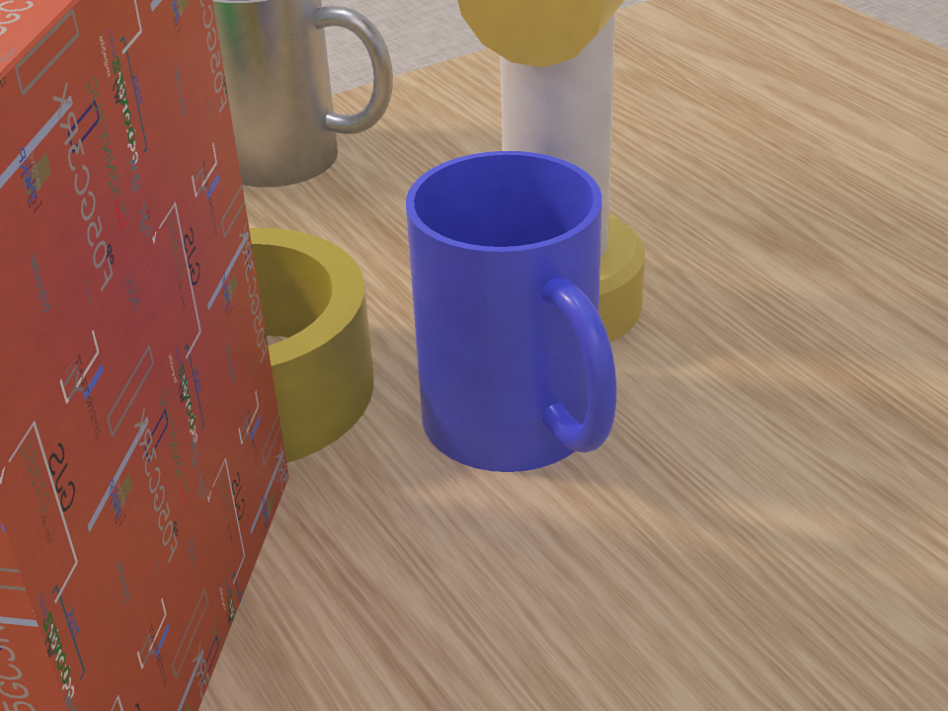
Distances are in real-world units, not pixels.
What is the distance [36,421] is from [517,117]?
0.892 ft

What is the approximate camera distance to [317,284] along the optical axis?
55.6cm

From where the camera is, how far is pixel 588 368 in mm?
450

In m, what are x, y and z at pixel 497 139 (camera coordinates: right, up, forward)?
(0.013, 0.118, 0.725)

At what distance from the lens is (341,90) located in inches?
90.31

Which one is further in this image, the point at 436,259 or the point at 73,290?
the point at 436,259

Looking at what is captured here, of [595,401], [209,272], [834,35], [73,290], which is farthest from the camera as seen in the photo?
[834,35]

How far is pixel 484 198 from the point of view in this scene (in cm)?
51.5

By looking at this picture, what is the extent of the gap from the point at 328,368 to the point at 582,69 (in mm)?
149

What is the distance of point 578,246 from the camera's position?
462mm

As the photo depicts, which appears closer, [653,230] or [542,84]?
[542,84]

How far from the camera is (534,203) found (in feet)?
1.687

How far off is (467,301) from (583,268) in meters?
0.043

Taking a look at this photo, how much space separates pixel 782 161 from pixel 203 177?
0.386m

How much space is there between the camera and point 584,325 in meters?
0.446

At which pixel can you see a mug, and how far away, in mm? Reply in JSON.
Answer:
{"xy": [510, 310], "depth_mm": 465}

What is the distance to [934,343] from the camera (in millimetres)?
567

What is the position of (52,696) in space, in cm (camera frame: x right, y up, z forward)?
(-10.3, -8.4, 32.6)
